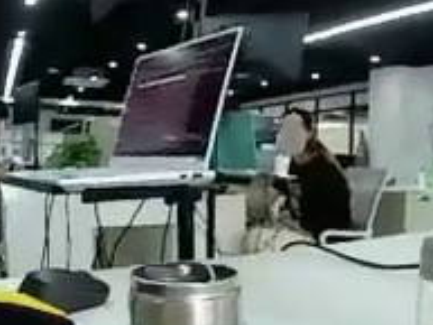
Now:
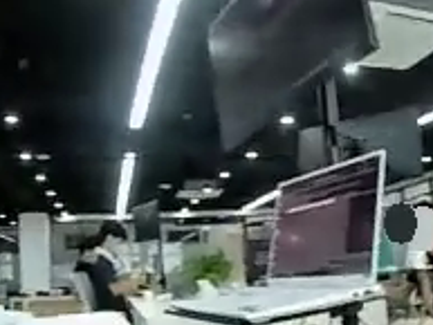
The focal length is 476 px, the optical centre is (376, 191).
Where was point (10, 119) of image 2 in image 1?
out of view
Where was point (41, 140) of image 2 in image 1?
out of view
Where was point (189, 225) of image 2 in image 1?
[73, 114]
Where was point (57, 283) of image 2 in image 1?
out of view
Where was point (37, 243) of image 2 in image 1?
out of view
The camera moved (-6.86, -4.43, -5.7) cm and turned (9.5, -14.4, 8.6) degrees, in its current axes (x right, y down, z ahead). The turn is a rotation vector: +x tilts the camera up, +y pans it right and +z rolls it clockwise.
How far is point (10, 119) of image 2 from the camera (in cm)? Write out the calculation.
Same point in image 1: out of view, so can't triangulate
Depth ≈ 434.7 cm
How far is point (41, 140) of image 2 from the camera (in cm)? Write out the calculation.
Same point in image 1: out of view, so can't triangulate
Depth ≈ 509.4 cm
